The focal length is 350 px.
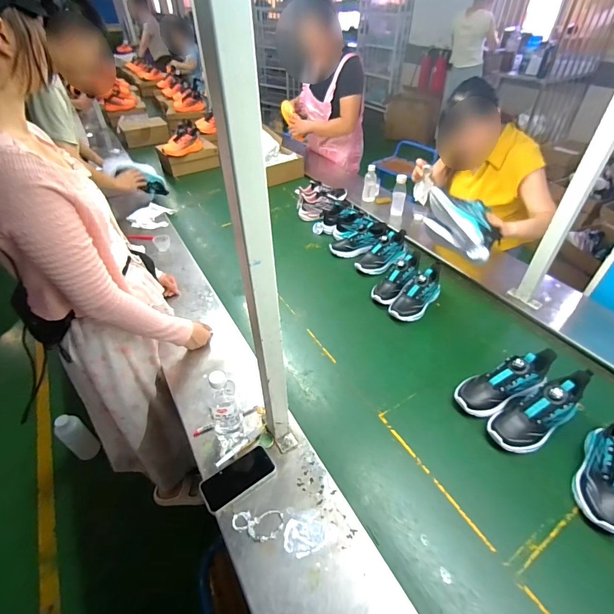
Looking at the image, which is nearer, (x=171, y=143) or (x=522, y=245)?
(x=522, y=245)

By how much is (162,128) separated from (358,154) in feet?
4.340

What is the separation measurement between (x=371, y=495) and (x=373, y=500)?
1.1 centimetres

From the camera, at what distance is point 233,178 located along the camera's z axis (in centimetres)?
39.4

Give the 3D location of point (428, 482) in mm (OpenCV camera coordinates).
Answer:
(259, 376, 746)

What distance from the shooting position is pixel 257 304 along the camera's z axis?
52.2 centimetres

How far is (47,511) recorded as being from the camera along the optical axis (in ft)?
4.279

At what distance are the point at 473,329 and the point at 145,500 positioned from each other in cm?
133.3

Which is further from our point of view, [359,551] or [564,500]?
[564,500]

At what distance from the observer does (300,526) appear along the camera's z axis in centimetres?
66.4

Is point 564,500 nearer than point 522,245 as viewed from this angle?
Yes

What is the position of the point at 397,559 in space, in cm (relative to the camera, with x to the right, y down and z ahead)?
(16.5, 46.3, 64.0)

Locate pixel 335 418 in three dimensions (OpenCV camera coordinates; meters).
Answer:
(0.071, 0.274, 0.861)

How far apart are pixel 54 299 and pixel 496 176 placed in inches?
53.78

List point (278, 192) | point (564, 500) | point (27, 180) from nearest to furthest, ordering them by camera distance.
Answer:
point (27, 180)
point (564, 500)
point (278, 192)

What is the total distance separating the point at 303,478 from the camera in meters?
0.728

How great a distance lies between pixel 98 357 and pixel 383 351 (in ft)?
2.433

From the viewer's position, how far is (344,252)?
1357 mm

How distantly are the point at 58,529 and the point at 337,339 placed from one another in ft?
4.058

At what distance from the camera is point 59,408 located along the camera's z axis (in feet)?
5.239

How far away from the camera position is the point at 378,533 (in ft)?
2.202

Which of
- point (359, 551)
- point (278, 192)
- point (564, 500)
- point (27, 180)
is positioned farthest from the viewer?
point (278, 192)

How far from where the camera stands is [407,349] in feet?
3.315
